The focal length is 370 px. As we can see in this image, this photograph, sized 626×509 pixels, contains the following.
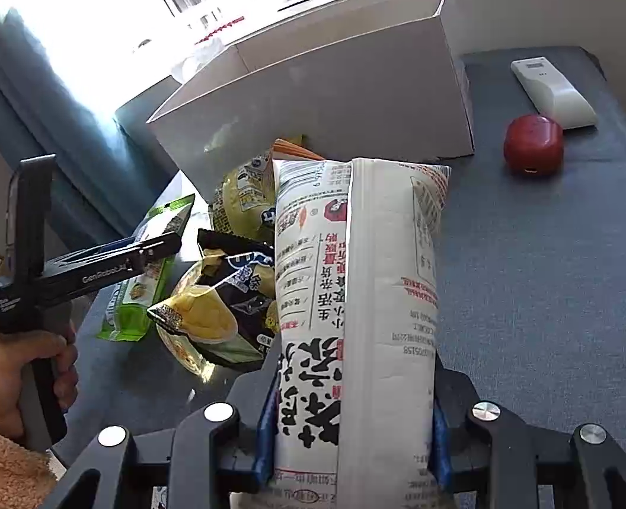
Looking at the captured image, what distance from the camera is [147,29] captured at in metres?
0.806

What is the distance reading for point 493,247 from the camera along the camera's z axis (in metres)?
0.206

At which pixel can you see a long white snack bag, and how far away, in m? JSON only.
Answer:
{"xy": [368, 314], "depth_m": 0.089}

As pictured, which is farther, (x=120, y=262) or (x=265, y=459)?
(x=120, y=262)

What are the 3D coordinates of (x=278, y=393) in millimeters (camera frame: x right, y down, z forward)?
(-9, 36, 89)

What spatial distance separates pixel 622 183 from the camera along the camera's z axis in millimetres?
182

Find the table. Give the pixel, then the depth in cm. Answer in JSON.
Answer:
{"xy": [564, 267], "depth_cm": 17.4}

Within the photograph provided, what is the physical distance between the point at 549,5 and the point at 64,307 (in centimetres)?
58.2

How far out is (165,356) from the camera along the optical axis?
0.273 m

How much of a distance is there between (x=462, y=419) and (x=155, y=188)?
31.46 inches

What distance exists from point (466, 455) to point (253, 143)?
11.79 inches

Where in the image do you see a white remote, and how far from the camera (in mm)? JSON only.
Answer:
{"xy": [552, 92], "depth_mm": 236}

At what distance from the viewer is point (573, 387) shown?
0.133m

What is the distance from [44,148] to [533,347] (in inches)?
33.61

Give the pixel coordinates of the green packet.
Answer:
(147, 279)

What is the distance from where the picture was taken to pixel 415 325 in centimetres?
8.8

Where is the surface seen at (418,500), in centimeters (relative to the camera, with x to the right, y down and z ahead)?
(2.3, 5.8, 6.9)

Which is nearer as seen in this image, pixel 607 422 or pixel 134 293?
pixel 607 422

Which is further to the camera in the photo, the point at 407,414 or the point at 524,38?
the point at 524,38

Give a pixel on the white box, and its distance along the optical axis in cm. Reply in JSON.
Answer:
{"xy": [321, 101], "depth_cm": 26.3}

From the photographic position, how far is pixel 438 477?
68 millimetres

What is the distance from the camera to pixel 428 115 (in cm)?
25.1
